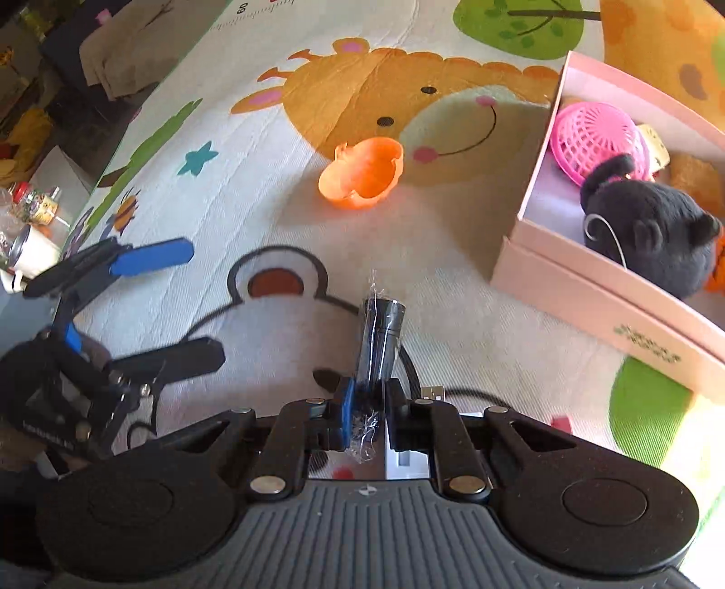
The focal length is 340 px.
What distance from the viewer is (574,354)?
16.8 centimetres

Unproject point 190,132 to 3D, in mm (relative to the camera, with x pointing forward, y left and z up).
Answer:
(307, 200, 195)

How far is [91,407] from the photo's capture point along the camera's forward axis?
92 millimetres

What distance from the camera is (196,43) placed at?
49.8cm

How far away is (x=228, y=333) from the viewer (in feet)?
0.705

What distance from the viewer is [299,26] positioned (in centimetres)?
39.4

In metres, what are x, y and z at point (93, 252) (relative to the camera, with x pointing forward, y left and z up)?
(0.176, 0.191, 0.037)

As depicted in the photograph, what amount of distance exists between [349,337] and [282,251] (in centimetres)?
8.0

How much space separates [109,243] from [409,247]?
214 millimetres

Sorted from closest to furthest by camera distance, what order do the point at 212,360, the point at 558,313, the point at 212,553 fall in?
the point at 212,553 → the point at 212,360 → the point at 558,313

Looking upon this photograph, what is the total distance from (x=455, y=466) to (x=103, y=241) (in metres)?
0.257

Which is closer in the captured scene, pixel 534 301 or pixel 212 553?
pixel 212 553

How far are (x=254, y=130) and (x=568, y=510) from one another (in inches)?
13.21

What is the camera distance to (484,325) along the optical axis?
18.6 centimetres

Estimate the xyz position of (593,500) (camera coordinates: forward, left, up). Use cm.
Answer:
(4.4, -4.2, -3.6)

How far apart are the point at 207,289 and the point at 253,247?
46 mm

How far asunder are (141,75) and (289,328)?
1468mm

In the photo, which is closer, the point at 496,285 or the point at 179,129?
the point at 496,285

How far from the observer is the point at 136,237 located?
26.0 centimetres

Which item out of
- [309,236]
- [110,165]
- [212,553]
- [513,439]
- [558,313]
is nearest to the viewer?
[212,553]

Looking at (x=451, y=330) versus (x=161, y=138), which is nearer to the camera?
(x=451, y=330)

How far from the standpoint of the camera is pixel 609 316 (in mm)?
145

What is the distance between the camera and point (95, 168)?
1.372 m
